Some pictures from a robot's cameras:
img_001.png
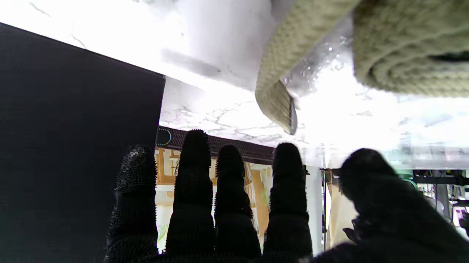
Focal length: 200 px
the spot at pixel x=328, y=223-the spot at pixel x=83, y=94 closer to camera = the spot at pixel x=83, y=94
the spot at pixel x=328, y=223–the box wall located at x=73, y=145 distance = 2.497 metres
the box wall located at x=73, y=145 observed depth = 0.122 metres
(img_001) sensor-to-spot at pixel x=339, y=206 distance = 2.258 metres
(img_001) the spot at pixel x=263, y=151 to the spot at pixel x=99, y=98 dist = 0.370 metres
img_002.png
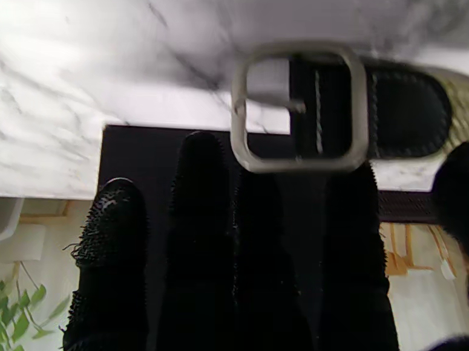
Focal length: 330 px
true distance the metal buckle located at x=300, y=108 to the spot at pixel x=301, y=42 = 0.021 metres
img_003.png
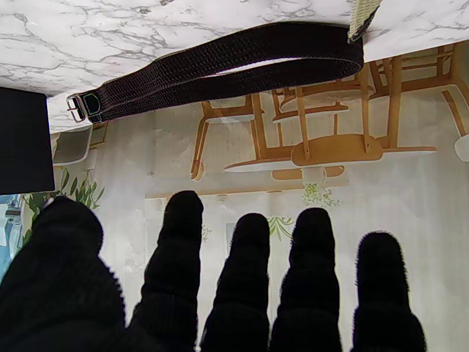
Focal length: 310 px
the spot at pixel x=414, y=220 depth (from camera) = 0.600 metres
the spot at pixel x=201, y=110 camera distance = 0.779 metres
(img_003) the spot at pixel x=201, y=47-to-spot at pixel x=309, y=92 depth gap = 0.334 metres
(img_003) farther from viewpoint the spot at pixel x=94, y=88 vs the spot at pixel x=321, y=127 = the spot at pixel x=321, y=127
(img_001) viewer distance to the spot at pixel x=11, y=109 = 0.108 metres
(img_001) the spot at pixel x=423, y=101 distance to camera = 0.176 metres
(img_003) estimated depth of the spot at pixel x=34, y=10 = 0.249 metres
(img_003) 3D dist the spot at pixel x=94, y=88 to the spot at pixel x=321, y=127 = 0.445 metres
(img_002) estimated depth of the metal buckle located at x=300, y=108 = 0.101 metres
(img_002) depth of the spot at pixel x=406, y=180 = 0.314 metres
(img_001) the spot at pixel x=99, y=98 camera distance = 0.133 metres
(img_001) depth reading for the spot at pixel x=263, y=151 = 0.459 metres
